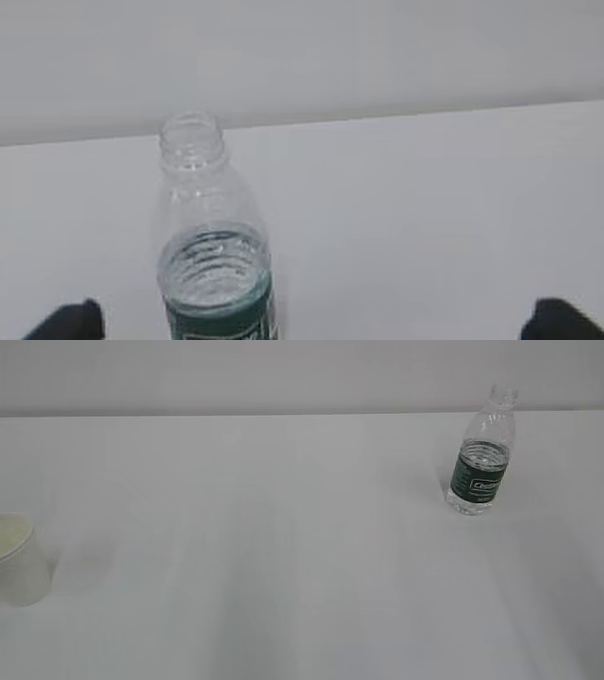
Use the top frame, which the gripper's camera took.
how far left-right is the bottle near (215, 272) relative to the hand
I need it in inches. Left: 1.5 in.
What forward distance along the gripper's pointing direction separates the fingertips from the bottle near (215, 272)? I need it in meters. 0.263 m.
